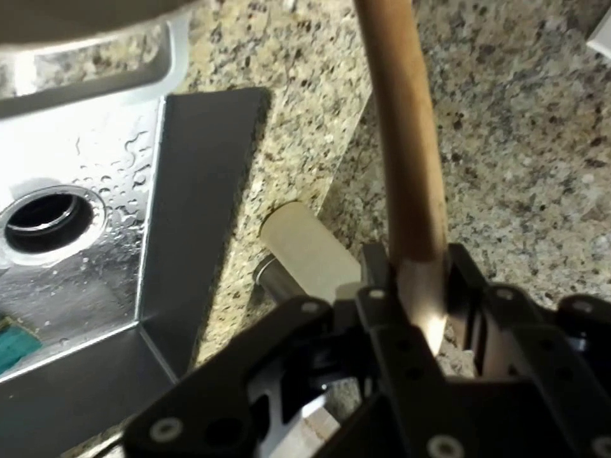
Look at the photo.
Say the depth of the cooking stick at (402,140). Reply in plain English.

It's 152 mm away.

The spot at pixel (9,110) is how far from the camera? Reply in plain English.

Looks like 158 mm.

Which sits further from the lens, the spot at pixel (32,88) or the sink at (196,191)? Reply in plain English.

The sink at (196,191) is the farther one.

What distance separates the spot at pixel (104,65) from the camera? Reply in plain English.

273 mm, roughly.

How far away from the viewer does the spot at pixel (461,229) sit? Reply in plain English.

Roughly 425 mm.

Distance of the spot at pixel (252,67) from camera < 200 mm? (Y/N)

N

Estimate the distance from the camera to the spot at pixel (336,278). Reply in plain English.

The camera is 460 mm from the spot at pixel (336,278).

